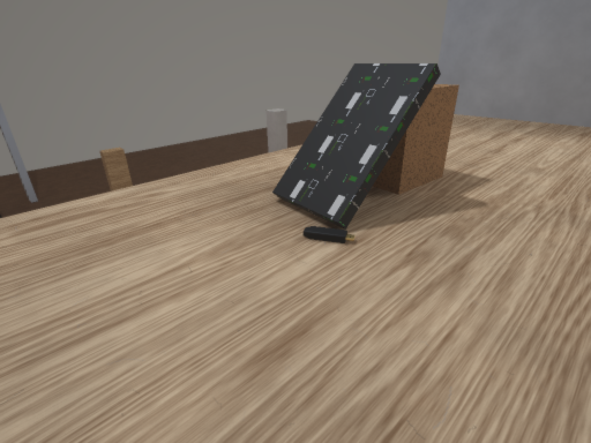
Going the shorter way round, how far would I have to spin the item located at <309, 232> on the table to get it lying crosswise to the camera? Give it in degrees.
17
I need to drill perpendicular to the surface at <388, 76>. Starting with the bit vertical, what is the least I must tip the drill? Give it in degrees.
46
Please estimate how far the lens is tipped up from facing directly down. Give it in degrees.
64
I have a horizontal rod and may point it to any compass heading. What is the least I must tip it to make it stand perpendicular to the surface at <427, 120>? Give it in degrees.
0
